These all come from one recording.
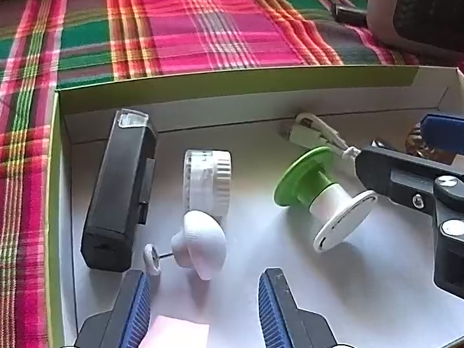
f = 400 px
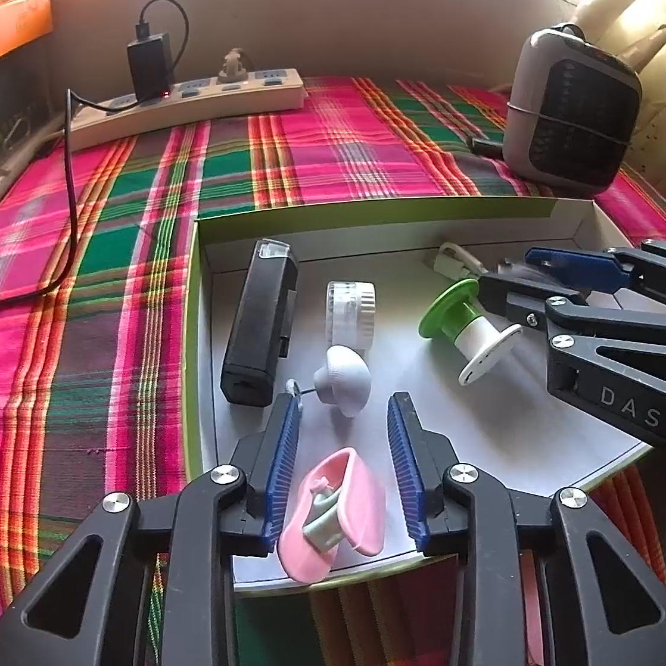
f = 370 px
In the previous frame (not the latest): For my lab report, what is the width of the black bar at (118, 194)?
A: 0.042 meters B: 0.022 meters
B

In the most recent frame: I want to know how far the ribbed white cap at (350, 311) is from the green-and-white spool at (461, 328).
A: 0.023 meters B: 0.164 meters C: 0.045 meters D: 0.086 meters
C

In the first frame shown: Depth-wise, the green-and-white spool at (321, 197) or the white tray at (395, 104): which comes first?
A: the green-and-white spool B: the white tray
A

